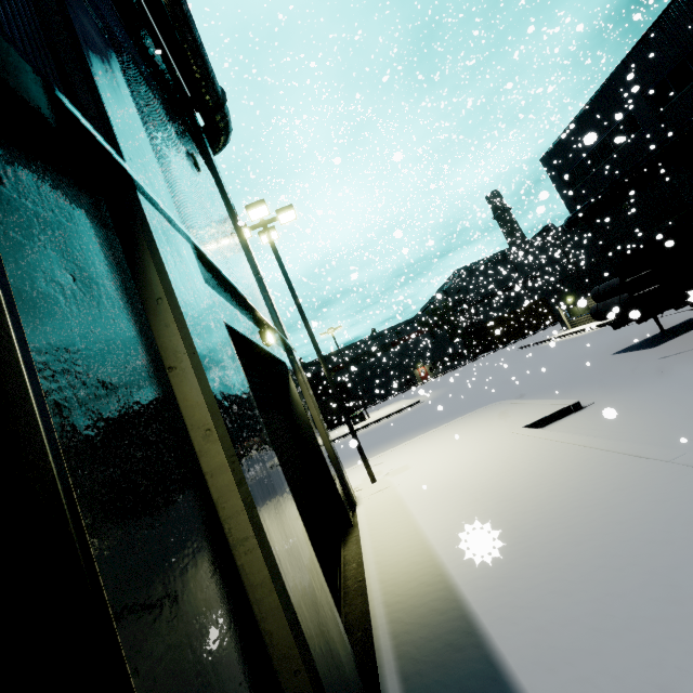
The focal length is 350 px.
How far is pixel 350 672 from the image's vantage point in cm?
265

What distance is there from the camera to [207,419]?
222 centimetres

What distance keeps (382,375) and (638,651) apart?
57135 millimetres

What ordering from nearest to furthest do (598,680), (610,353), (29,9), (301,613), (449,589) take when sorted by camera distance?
(301,613), (29,9), (598,680), (449,589), (610,353)

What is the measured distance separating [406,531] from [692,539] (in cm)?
432

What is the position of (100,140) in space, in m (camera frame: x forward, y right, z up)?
(2.07, -1.47, 1.23)

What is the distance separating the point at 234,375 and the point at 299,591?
1675mm

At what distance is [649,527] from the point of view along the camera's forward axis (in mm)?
4141

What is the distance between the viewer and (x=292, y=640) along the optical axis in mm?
2035

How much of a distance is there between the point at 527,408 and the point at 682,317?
12.5m

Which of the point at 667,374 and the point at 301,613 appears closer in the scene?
the point at 301,613

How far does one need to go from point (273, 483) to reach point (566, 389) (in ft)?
46.2

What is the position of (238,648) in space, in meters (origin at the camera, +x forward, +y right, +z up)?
(1.76, -0.55, -1.53)

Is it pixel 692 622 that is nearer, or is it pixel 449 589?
pixel 692 622

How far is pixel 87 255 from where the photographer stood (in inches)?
75.4

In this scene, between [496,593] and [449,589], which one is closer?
[496,593]

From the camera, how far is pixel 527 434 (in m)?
9.28

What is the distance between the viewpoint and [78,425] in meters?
1.34

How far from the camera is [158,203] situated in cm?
273

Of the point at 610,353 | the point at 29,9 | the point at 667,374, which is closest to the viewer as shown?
the point at 29,9

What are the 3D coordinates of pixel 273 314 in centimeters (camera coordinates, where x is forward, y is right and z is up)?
(1050, -221, 97)

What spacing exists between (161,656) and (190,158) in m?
8.16

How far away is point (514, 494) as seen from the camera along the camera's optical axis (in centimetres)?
641
